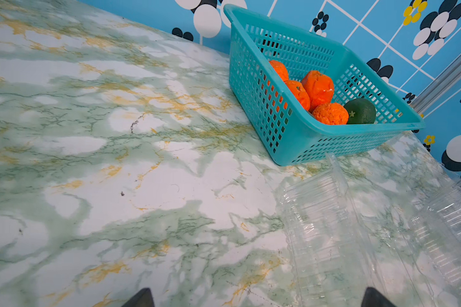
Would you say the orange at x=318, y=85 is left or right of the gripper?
Right.

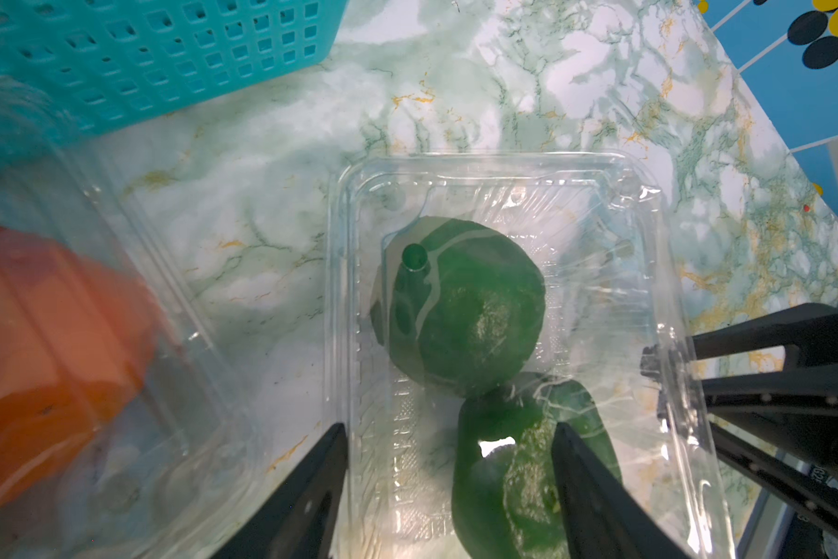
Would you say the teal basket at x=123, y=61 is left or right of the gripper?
Left.

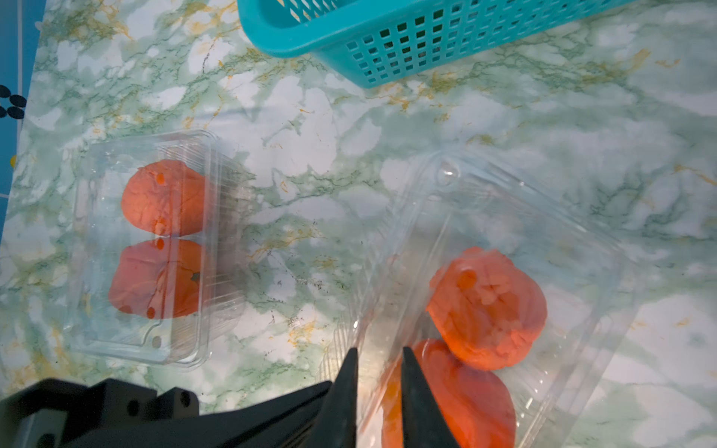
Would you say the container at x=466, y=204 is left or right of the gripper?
Right.

